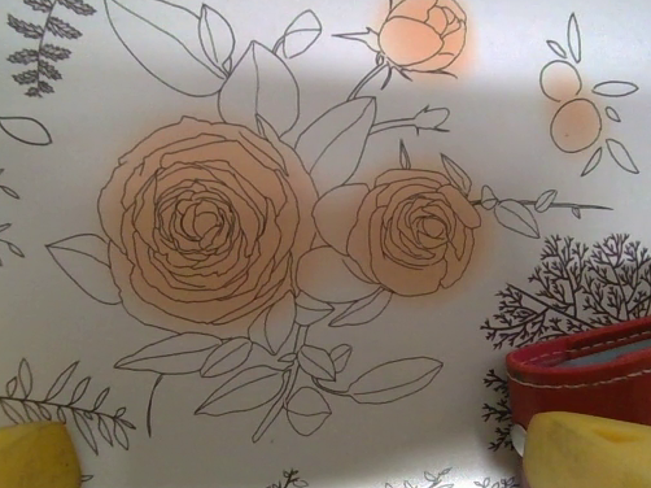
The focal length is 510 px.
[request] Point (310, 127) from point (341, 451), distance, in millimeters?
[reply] 65 mm
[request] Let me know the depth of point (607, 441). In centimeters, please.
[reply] 8.0 cm
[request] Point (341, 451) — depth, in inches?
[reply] 4.0 in
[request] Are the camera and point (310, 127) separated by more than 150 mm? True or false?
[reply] false
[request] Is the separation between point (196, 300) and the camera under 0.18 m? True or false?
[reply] true
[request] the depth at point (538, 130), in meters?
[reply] 0.109 m
